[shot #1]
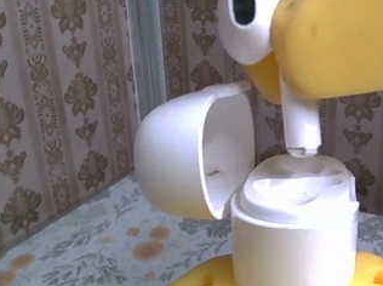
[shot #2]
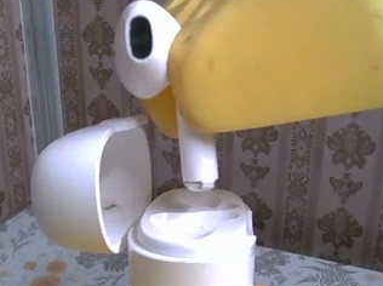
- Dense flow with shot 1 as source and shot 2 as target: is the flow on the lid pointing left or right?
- left
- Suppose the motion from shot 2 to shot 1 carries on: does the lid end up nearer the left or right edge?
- right
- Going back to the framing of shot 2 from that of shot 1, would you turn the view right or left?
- right
